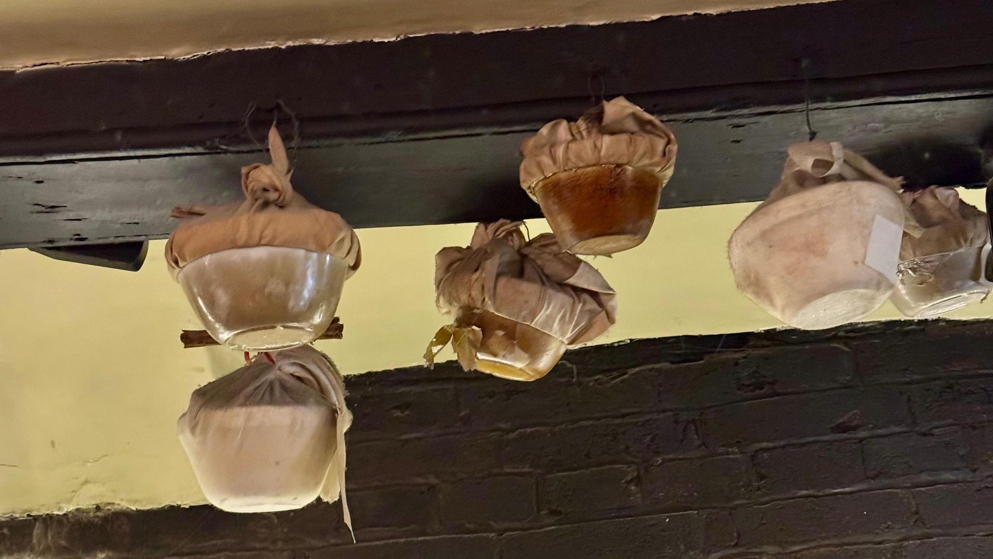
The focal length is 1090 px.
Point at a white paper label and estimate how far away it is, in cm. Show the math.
Location: (885, 247)
Edges: (884, 275), (885, 218)
Size in the image = √((885 − 884)² + (275 − 218)²) = 57 px
Physical size ≈ 5.0 cm
Distance from the camera = focal length × physical size ÷ size in the image = 1090 × 5.0 ÷ 57 = 95.6 cm
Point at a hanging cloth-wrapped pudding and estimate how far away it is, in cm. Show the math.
Location: (263, 260)
Edges: (259, 349), (273, 126)
Size in the image = √((273 − 259)² + (349 − 126)²) = 223 px
Physical size ≈ 20.1 cm
Distance from the camera = focal length × physical size ÷ size in the image = 1090 × 20.1 ÷ 223 = 98.2 cm
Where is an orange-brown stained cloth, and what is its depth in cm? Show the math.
Location: (261, 220)
Edges: (170, 236), (341, 216)
Size in the image = √((341 − 170)² + (236 − 216)²) = 172 px
Physical size ≈ 15.6 cm
Distance from the camera = focal length × physical size ÷ size in the image = 1090 × 15.6 ÷ 172 = 98.9 cm
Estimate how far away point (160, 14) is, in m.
1.087
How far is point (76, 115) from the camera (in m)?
1.121
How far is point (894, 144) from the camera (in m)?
1.143
